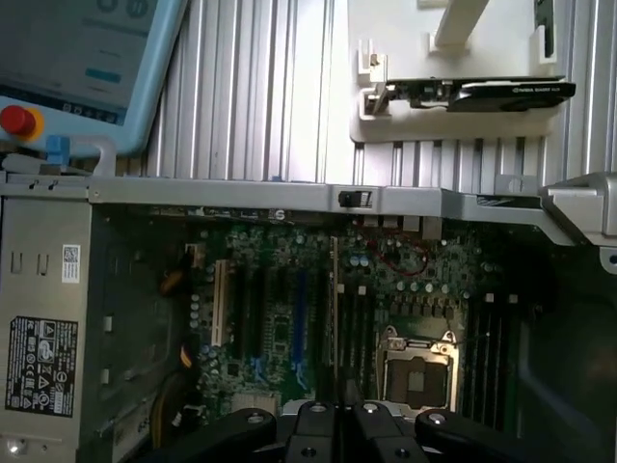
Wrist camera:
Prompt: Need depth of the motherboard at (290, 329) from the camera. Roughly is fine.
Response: 38 centimetres

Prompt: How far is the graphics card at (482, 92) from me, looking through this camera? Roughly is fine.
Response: 30 centimetres

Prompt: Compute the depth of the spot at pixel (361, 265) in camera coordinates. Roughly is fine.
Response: 37 centimetres

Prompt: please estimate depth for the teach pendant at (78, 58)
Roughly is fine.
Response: 40 centimetres

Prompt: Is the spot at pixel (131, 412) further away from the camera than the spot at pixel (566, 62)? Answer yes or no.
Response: no

